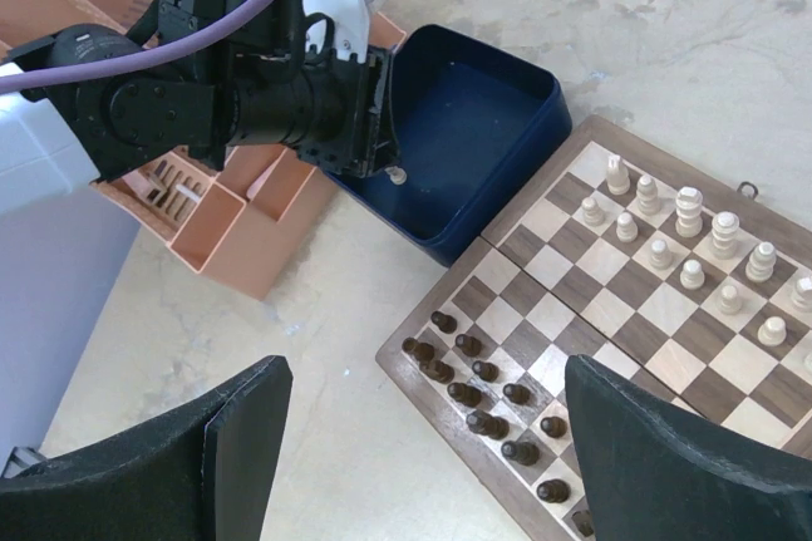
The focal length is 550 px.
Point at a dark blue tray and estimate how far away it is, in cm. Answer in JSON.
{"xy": [482, 122], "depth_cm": 54.5}
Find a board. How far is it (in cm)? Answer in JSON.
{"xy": [556, 291], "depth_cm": 43.4}
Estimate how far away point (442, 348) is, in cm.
46.2
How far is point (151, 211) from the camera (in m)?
0.709
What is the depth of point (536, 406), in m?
0.413
